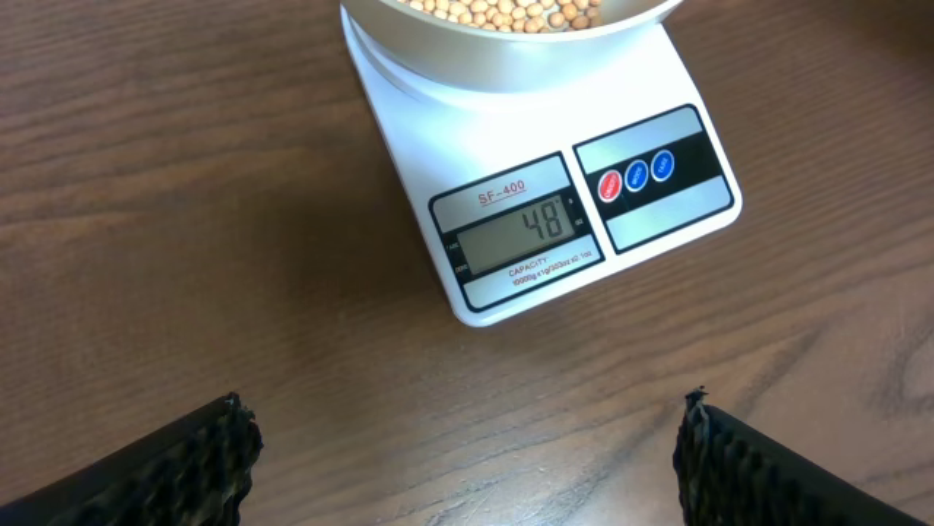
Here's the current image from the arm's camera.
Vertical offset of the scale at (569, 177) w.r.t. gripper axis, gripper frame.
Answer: Up: 1.1 centimetres.
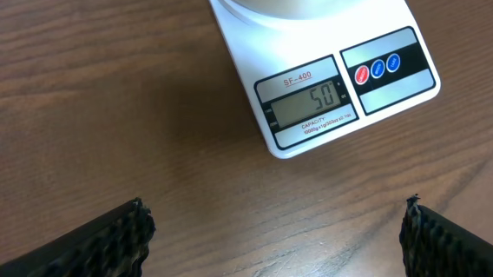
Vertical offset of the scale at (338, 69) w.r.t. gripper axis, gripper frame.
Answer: Up: 1.1 centimetres.
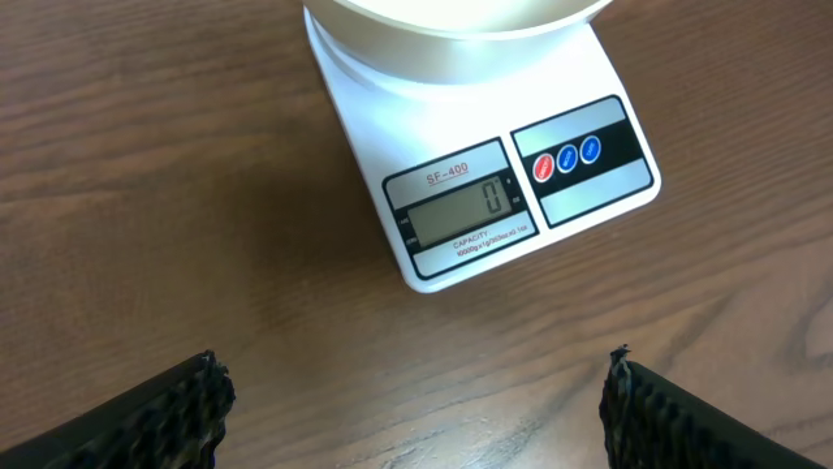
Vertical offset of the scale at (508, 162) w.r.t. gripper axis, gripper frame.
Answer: Up: 0.9 centimetres.
